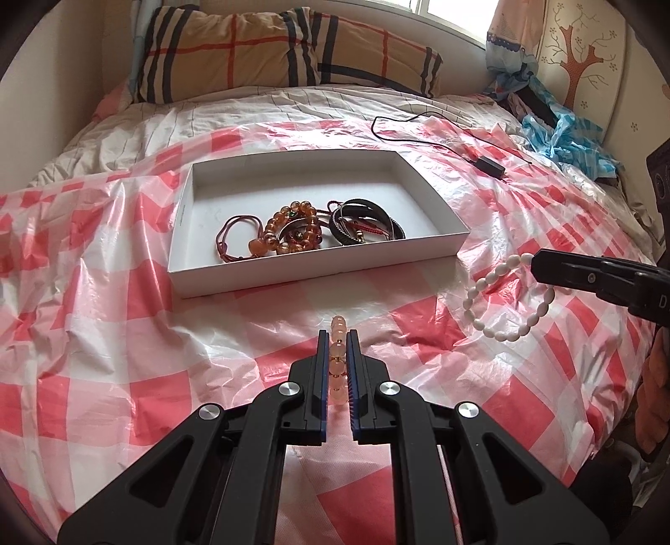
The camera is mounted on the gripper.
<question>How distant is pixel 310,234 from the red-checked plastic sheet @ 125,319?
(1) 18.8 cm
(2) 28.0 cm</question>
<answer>(1)</answer>
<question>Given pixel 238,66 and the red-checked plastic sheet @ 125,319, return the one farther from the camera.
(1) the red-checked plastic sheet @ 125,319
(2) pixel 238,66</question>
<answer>(2)</answer>
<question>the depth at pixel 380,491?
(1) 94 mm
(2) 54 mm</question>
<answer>(1)</answer>
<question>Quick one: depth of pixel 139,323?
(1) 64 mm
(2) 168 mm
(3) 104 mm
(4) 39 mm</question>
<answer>(2)</answer>
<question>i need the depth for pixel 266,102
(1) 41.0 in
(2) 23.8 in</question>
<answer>(2)</answer>
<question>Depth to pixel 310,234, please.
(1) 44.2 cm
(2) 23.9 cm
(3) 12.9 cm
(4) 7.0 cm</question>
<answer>(2)</answer>
